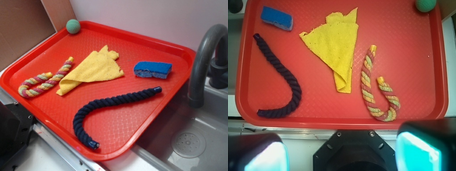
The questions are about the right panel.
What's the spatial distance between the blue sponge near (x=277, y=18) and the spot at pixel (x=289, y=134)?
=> Roughly 22.8cm.
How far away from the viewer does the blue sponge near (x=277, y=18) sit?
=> Roughly 28.1cm.
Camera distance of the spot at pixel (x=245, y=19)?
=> Roughly 28.4cm.
